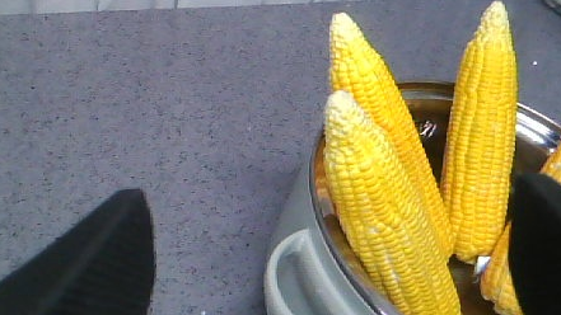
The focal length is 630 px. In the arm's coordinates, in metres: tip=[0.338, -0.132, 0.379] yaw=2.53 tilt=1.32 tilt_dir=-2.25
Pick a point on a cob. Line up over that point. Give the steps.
Cob: at (375, 198)
Spot straight below the gripper: below the picture
Offset right in the picture ≈ 0.070 m
Offset up in the picture ≈ 0.141 m
Picture right, in the arm's axes = (cos(yaw), sin(yaw)) = (cos(2.53), sin(2.53)) = (-0.819, 0.574)
Picture up, in the arm's axes = (-sin(yaw), cos(yaw)) = (-0.574, -0.819)
Move = offset right × picture right + offset up × picture up = 0.070 × (-0.819, 0.574) + 0.141 × (-0.574, -0.819) = (-0.138, -0.075) m
New position = tip + move = (0.338, -0.132) + (-0.138, -0.075) = (0.200, -0.207) m
Distance to move = √((-0.138)² + (-0.075)²) = 0.157 m
Lined up before moving (within 0.02 m)? 0.157 ≥ 0.02, so no
